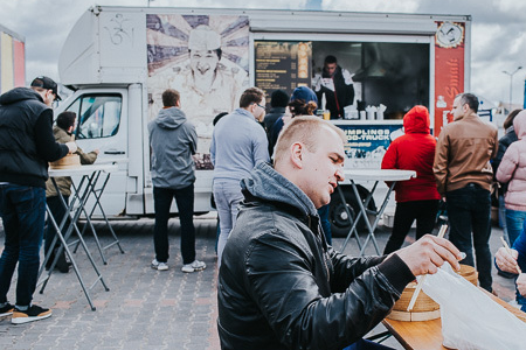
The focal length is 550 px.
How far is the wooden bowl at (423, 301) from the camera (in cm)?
228.9
